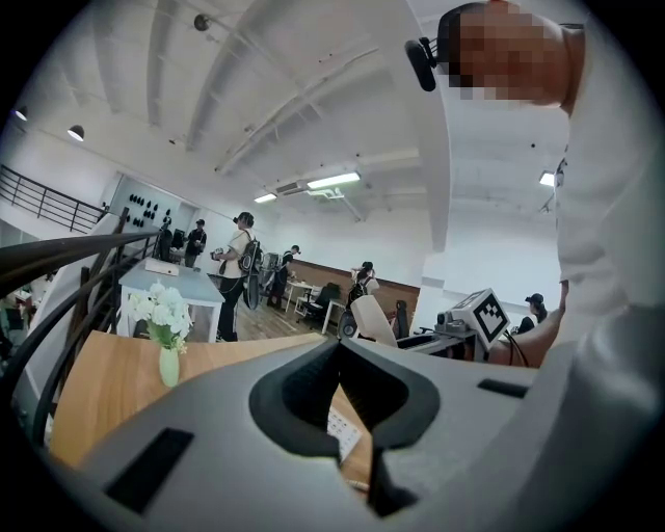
d(pixel [460, 297], the table at pixel [200, 286]): 372 cm.
3D distance between pixel [317, 223] and pixel [276, 163]: 204 cm.
pixel [306, 304] vs the table at pixel [200, 286] farther: Pixel [306, 304].
